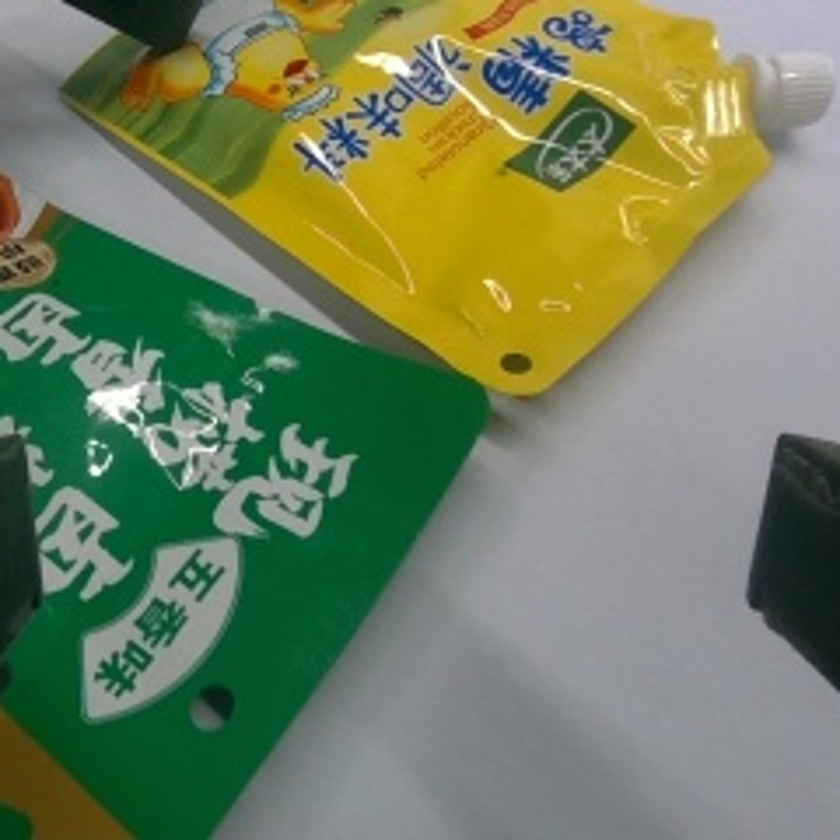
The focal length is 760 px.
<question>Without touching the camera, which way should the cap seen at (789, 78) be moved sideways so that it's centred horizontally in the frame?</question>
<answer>Left.</answer>
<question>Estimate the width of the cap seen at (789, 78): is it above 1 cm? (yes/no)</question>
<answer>Yes.</answer>
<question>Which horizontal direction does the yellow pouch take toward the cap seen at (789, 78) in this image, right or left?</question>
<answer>Right.</answer>
